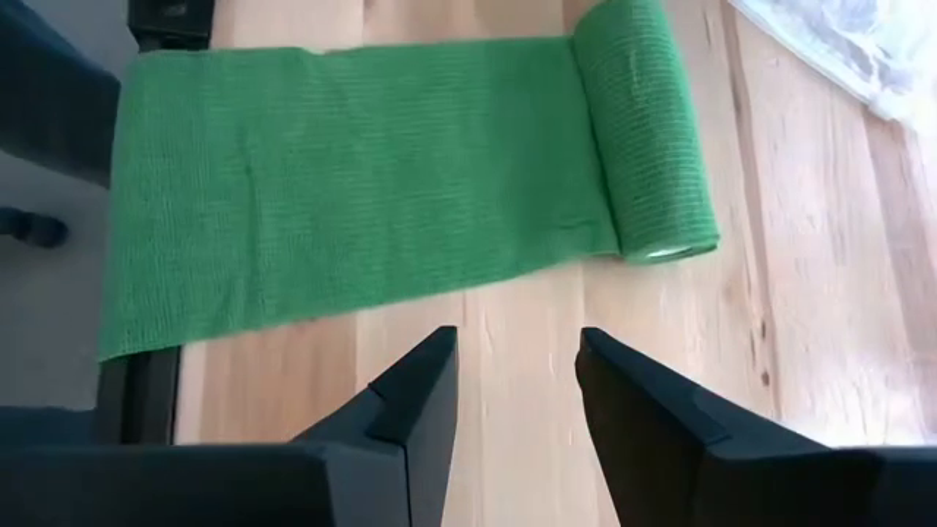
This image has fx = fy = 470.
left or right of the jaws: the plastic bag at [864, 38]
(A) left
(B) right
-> B
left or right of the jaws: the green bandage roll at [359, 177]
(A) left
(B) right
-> A
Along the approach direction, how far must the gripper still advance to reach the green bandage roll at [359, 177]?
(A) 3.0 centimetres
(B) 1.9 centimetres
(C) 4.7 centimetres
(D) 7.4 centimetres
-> D
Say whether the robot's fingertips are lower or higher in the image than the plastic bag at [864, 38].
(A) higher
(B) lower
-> B
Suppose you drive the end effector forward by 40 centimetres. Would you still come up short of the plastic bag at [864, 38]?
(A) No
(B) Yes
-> A
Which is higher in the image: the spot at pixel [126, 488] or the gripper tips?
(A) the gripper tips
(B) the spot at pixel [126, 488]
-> A
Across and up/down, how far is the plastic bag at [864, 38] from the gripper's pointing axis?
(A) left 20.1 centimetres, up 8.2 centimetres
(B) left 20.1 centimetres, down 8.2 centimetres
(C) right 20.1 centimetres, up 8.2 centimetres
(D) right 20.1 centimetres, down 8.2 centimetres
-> C
